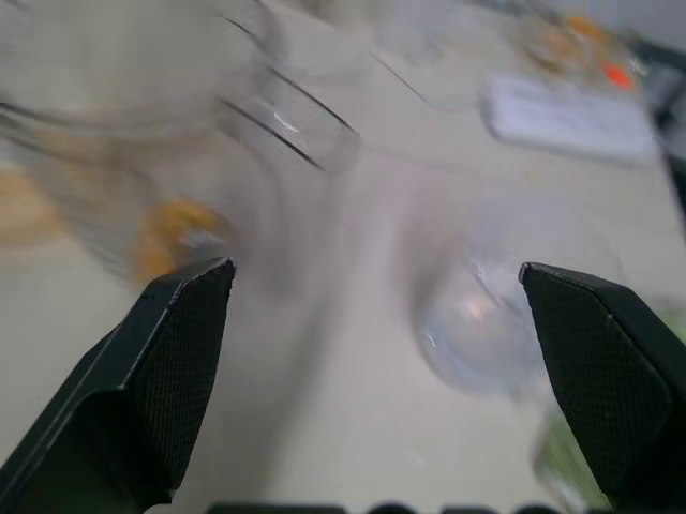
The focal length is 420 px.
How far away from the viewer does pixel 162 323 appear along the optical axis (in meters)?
0.065

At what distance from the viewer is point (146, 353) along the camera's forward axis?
60mm

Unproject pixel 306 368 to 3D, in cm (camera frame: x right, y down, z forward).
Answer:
(-2.2, 7.5, 28.7)

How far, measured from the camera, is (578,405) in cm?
7.9

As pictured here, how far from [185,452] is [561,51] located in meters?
0.652

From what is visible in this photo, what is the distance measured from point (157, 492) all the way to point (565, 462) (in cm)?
27.4

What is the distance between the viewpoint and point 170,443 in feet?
0.216

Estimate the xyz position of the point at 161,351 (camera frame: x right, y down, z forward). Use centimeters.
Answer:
(-2.7, 1.4, 6.4)

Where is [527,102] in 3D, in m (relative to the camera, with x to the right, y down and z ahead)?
(0.215, -0.177, 0.482)

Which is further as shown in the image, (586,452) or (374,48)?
(374,48)

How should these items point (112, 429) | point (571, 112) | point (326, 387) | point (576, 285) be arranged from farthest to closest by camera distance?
point (571, 112) → point (326, 387) → point (576, 285) → point (112, 429)

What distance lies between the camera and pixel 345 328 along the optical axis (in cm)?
30.9

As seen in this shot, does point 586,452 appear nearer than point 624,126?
Yes

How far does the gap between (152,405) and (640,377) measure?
71mm

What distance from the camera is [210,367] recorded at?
0.085 metres

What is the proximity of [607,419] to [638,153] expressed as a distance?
52.4cm

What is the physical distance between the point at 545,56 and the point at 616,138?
0.481ft

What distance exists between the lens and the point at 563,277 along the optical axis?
86mm

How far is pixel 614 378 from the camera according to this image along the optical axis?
0.221ft

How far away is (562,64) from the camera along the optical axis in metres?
0.552

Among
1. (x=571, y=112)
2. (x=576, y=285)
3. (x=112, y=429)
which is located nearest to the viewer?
(x=112, y=429)

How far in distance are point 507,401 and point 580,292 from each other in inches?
9.58
